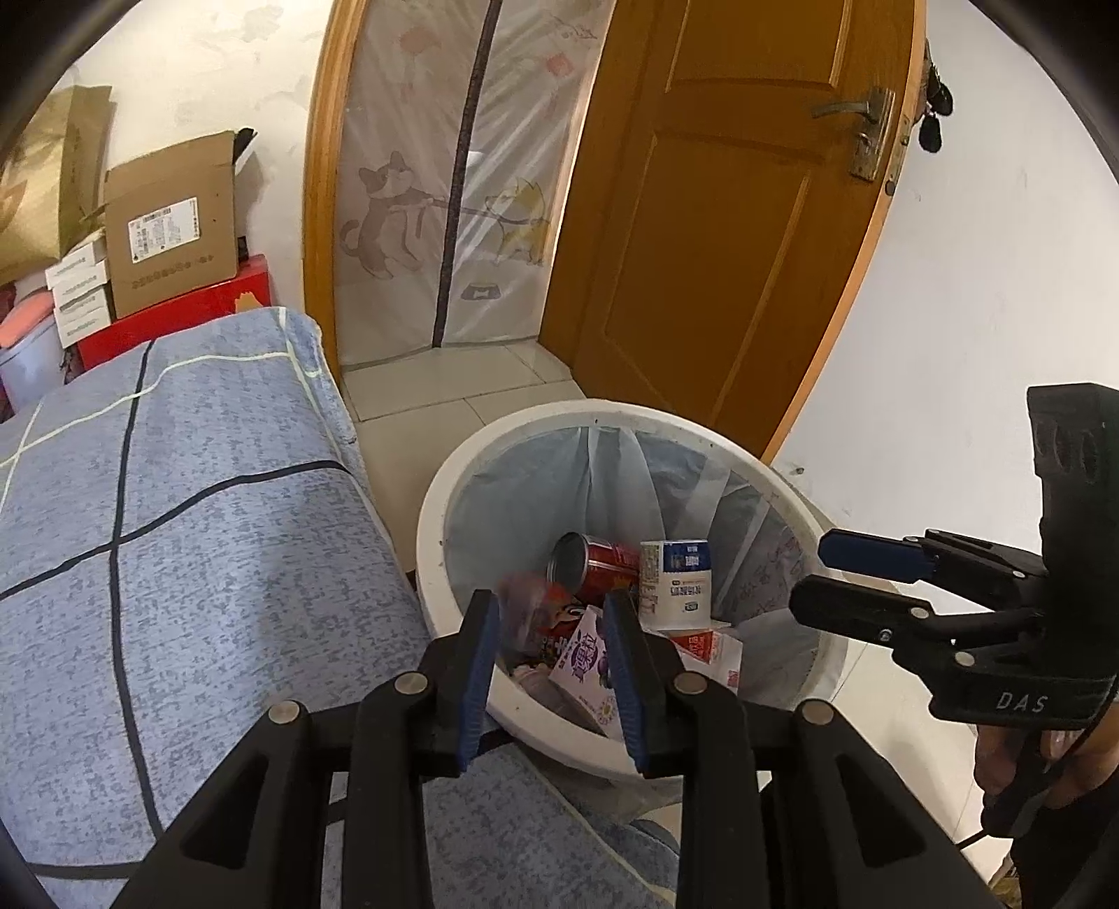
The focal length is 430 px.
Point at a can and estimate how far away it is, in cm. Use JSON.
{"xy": [592, 566], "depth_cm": 28.3}
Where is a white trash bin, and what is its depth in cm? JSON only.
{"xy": [631, 475], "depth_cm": 31.8}
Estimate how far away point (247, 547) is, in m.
0.156
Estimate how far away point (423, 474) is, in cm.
95.8
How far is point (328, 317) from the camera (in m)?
0.804
